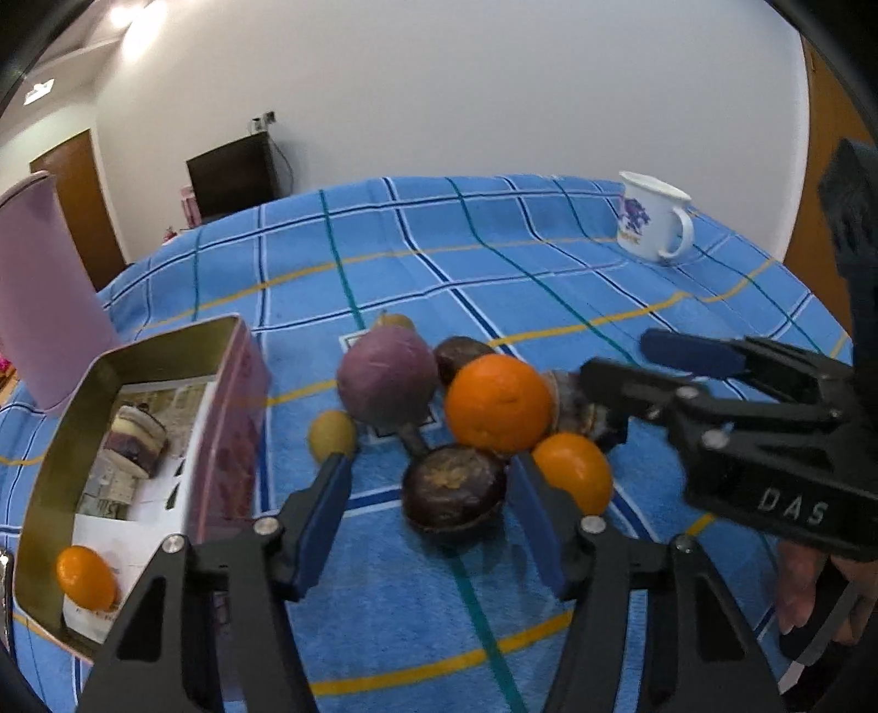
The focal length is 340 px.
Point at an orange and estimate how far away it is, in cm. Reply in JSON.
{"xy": [498, 402], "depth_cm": 13.1}
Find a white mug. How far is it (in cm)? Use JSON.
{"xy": [653, 216], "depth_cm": 29.7}
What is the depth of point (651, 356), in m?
0.146
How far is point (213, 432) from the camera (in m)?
0.121
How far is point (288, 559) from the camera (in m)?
0.066
